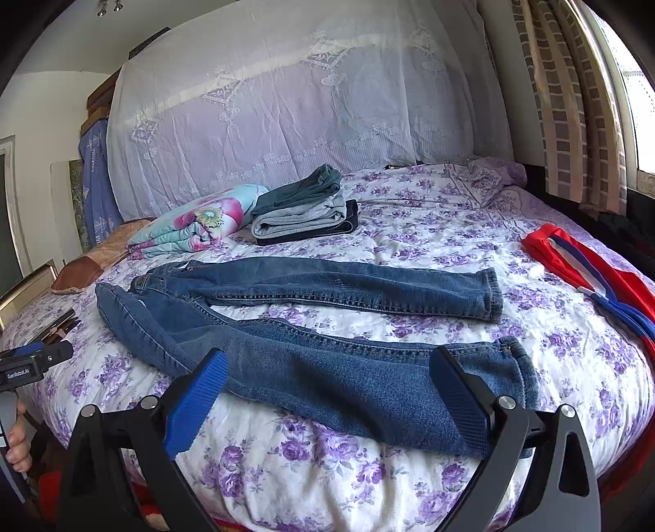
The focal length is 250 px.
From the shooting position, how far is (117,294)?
29.1cm

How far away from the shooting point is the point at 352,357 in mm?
180

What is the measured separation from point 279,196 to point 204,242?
0.242 meters

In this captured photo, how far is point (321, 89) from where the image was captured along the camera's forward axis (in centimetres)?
74.8

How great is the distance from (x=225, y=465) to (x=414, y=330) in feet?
0.722

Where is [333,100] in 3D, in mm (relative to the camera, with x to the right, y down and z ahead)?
(13, -657, 756)

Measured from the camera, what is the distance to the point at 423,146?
0.766 metres

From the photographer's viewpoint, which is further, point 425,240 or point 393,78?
point 393,78

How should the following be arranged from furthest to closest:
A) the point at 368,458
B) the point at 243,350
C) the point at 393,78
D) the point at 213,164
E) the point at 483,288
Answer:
1. the point at 213,164
2. the point at 393,78
3. the point at 483,288
4. the point at 243,350
5. the point at 368,458

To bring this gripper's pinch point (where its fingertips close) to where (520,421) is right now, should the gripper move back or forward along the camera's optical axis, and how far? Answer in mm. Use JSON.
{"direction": "back", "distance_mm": 79}

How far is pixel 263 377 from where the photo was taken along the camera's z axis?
186 millimetres

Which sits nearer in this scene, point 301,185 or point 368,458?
point 368,458

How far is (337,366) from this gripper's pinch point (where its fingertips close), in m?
0.050

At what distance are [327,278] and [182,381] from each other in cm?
27.1

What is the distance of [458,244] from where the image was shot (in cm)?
44.6

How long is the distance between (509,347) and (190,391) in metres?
0.221

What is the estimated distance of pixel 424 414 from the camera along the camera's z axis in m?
0.135

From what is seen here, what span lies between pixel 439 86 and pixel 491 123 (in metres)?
0.248

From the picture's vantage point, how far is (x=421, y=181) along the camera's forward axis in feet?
2.513

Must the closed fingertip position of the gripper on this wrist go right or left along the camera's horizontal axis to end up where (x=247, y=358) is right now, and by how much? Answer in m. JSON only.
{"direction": "left", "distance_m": 0.070}

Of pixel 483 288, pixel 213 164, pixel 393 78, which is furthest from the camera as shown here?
pixel 213 164

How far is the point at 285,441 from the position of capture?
0.498 feet

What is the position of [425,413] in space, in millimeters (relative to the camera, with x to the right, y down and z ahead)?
(61, 86, 135)

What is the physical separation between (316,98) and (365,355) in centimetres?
93.5

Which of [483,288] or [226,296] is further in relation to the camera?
[226,296]

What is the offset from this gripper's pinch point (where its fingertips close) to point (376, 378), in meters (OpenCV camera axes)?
(0.031, 0.032, 0.031)

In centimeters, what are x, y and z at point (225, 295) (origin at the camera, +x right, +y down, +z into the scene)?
(-15.5, 2.5, 35.1)
